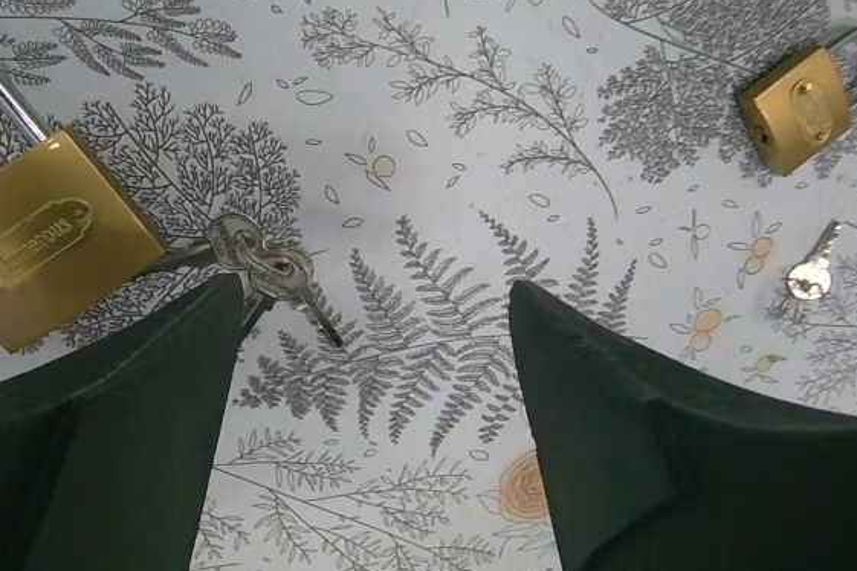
> If rows were numbered upward starting from the bottom edge, which of the key near x=810, y=281 or the brass padlock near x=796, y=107 would be in a lower-numbered row?
the key
> In a Cartesian frame with y pointing up over the image, would subtracting the y of the key near x=810, y=281 from the y of the brass padlock give a negative or positive number?
positive
> From the middle of the image, which direction, left or right, should a sideways sweep go so that it reaches the border having never met the key near x=810, y=281?
left
> If the camera pans steadily, which direction, right or left, makes the brass padlock drop out of view soonest?
left
> Cropping away the half of the image without the brass padlock, which half would be kept, right or left?
right
